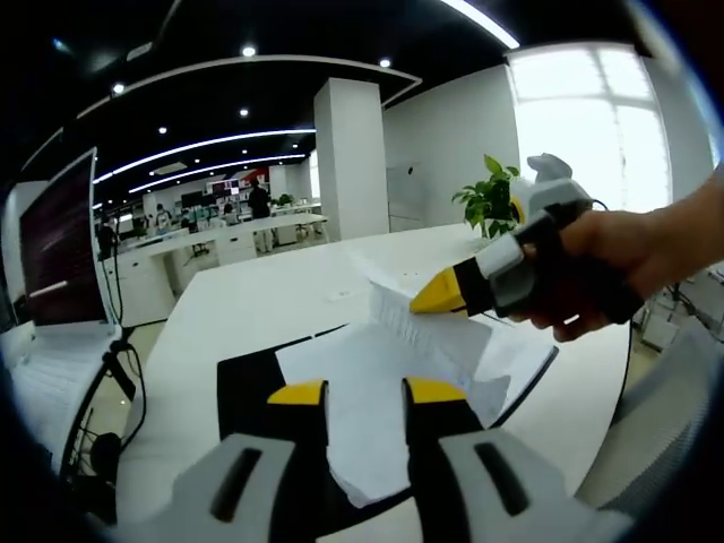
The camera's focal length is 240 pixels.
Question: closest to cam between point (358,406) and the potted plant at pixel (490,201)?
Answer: Point (358,406).

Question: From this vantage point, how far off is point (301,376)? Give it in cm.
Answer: 31.3 centimetres.

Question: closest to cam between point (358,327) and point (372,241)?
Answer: Point (358,327).

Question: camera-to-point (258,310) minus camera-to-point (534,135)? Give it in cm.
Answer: -117.4 centimetres.

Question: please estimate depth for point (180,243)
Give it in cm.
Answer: 193.0 centimetres.

